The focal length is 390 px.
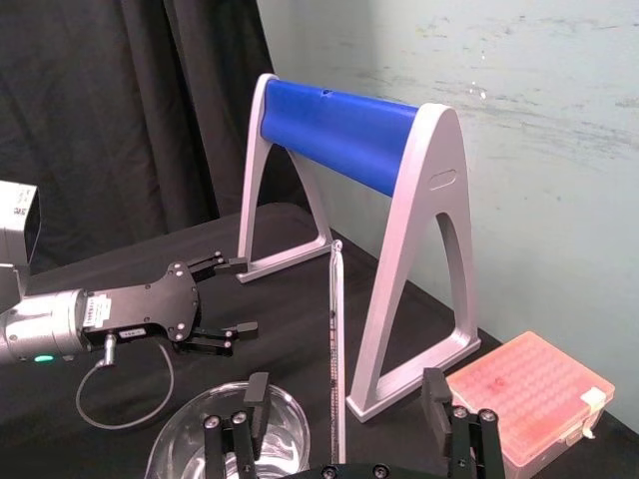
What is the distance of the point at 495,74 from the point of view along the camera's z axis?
0.623m

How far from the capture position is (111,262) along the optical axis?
65.9 cm

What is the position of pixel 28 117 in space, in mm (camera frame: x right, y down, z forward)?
(-755, -330, 997)

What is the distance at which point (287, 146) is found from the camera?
451mm

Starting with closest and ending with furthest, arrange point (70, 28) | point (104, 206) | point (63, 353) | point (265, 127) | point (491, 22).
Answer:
1. point (63, 353)
2. point (265, 127)
3. point (491, 22)
4. point (70, 28)
5. point (104, 206)

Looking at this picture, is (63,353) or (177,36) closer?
(63,353)

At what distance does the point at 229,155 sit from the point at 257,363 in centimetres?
61.1

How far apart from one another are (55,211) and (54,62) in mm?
401

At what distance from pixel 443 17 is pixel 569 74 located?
24.9 centimetres

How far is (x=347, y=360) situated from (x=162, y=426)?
201mm

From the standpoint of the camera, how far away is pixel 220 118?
88.1cm

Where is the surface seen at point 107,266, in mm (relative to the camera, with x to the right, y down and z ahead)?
(-358, 35, 648)

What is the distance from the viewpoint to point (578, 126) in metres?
0.541

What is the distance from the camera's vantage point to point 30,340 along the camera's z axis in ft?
1.042

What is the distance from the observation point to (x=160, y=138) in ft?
3.123

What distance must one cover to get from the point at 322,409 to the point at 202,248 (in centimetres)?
38.9

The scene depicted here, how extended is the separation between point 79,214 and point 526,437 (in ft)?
4.018

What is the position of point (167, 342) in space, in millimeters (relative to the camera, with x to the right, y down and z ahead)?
(-192, 119, 481)

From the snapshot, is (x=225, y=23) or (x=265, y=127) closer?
(x=265, y=127)

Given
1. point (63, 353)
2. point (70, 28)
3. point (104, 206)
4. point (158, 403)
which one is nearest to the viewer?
point (63, 353)

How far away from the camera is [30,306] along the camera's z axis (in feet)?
1.066

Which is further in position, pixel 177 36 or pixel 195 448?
pixel 177 36

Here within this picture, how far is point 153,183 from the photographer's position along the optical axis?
3.508 feet
